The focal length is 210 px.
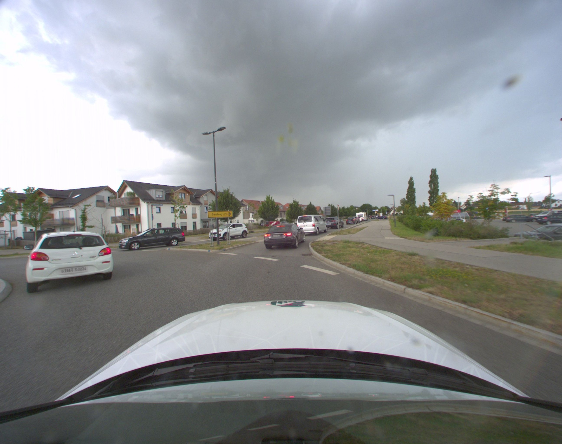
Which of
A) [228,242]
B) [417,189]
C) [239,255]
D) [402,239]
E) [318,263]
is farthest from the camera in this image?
[417,189]

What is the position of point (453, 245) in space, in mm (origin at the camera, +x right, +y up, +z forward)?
(7954, -1142, 9933)

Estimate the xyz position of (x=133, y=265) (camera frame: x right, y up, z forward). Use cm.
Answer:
(-600, -176, 832)

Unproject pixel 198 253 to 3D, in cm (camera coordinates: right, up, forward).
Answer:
(-475, -176, 1161)

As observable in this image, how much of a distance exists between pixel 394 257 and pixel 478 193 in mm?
13145

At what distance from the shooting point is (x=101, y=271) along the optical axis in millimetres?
5586

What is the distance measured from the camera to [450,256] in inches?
281

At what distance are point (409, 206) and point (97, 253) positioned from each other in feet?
245

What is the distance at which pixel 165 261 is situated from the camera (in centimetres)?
898

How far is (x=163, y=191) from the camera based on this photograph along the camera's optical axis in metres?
37.5

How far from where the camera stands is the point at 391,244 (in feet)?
35.7

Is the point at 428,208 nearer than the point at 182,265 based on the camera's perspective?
No

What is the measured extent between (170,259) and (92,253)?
4353 millimetres

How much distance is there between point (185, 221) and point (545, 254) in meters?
44.5

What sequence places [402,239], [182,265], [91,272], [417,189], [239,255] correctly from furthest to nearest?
1. [417,189]
2. [402,239]
3. [239,255]
4. [182,265]
5. [91,272]

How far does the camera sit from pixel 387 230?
874 inches

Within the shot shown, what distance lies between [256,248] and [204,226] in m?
38.3

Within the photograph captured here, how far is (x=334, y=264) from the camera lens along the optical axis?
7.12 m

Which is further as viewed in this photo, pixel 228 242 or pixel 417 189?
pixel 417 189

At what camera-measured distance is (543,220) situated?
1279 inches

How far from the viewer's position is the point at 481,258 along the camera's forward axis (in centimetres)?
670

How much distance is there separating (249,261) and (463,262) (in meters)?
6.98

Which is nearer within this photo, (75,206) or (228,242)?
(228,242)
